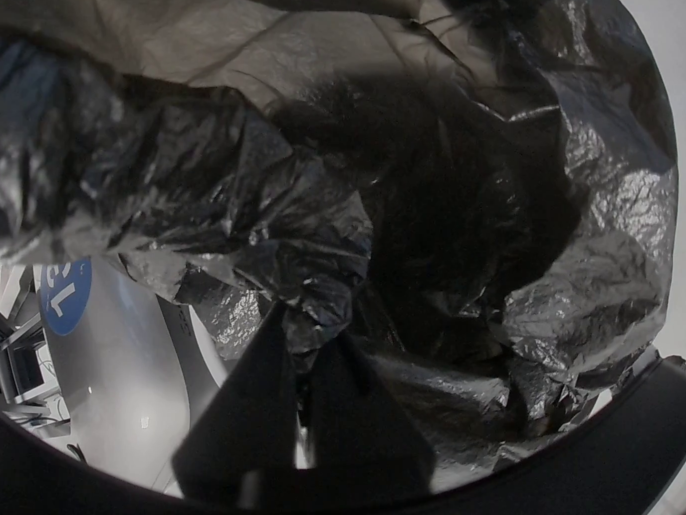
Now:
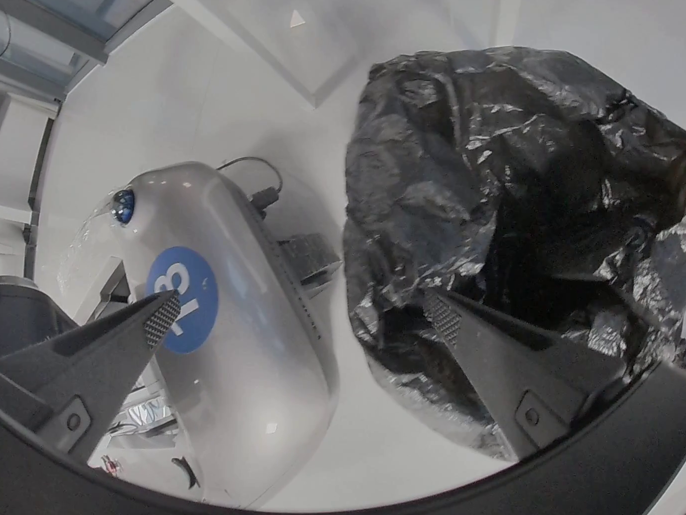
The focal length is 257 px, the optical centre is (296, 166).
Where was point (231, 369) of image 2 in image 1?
[95, 353]
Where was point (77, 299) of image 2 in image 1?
[2, 288]
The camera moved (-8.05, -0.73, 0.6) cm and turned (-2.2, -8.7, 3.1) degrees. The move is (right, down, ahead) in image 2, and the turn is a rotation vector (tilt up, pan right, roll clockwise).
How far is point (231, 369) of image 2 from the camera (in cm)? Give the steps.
Same point in image 1: (95, 353)
Lens distortion: too large to triangulate
Depth: about 17.0 cm
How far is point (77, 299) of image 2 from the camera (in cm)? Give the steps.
Same point in image 1: (2, 288)
Lens distortion: too large to triangulate
Depth: about 37.8 cm
